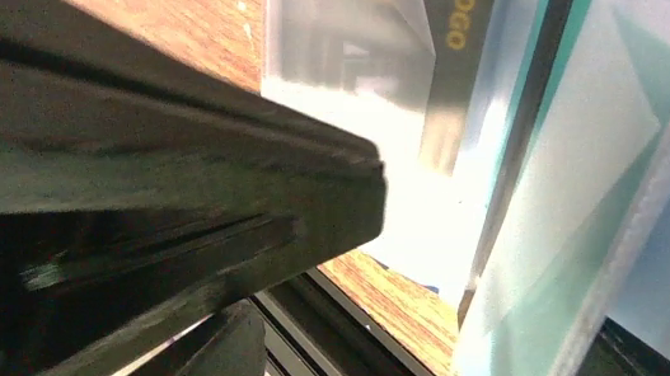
1. If they were exactly equal in size, which would fill less of the frame: the teal credit card at pixel x=617, y=79 or the black VIP card at pixel x=348, y=41?
the black VIP card
2. If the teal credit card at pixel x=617, y=79 and the black VIP card at pixel x=348, y=41 swapped places, which way would the teal credit card at pixel x=617, y=79 have to move across the image, right or left?
left
3. Pulling a string tight with the teal credit card at pixel x=617, y=79 as the anchor and the black VIP card at pixel x=348, y=41 as the far end, which way does it stretch in the image, left or right?
left
